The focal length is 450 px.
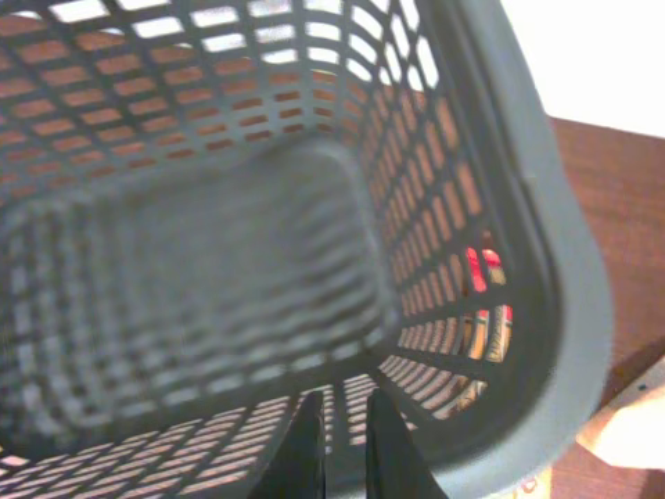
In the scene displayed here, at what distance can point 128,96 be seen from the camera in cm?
34.2

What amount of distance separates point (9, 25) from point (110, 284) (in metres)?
0.22

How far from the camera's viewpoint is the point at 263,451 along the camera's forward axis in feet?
0.71

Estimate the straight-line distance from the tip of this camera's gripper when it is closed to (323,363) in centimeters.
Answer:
31.0

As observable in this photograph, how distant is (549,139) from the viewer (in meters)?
0.17

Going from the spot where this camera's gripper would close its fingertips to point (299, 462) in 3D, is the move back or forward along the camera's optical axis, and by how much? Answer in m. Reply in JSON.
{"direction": "back", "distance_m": 0.029}

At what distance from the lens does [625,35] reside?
0.35 m

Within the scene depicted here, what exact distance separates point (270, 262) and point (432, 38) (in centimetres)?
25.6

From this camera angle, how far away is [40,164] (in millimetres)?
392

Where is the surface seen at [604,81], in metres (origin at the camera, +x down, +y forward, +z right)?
(-0.157, 0.404, 0.255)

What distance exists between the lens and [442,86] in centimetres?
21.9

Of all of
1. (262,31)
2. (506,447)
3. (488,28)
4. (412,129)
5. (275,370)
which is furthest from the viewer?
(275,370)

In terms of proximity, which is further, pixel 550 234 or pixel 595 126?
pixel 595 126

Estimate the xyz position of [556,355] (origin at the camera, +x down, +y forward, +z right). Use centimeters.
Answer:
(3.7, 15.3, 7.9)

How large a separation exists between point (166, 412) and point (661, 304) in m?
0.48

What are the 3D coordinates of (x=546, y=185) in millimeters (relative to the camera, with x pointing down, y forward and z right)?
(-25, 168, 82)

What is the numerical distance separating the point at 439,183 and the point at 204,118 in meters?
0.23

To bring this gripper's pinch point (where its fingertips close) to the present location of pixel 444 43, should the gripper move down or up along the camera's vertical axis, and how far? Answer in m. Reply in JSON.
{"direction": "up", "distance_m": 0.131}

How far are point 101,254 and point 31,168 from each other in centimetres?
9.2

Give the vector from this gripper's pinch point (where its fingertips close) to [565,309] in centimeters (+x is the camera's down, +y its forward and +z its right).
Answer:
(-1.3, 6.1, 7.9)

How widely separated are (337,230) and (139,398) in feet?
0.74

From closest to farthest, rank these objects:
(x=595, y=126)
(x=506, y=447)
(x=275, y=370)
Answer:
(x=506, y=447), (x=275, y=370), (x=595, y=126)

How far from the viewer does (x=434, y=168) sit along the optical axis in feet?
0.84

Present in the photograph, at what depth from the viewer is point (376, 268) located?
415 mm

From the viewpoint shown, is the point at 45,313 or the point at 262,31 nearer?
the point at 262,31

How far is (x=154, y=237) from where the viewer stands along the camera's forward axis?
0.43 m

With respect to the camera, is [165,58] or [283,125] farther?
[283,125]
